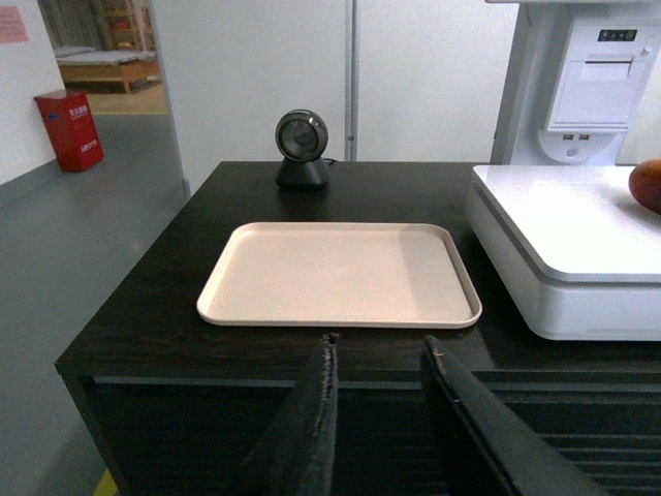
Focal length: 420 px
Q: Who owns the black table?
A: Can't tell from the photo
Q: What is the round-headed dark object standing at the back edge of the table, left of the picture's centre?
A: A webcam-like device on a stand
Q: So is the point at [534, 260] further from the camera than 26 centimetres, would you say? Reply YES or NO.
A: YES.
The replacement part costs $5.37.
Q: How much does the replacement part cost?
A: $5.37
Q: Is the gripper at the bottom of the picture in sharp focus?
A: No, the gripper fingers look blurry.
Q: Tell me how far into the scene the tray at [342, 273] sits, measured from the camera.
A: 51.4 centimetres.
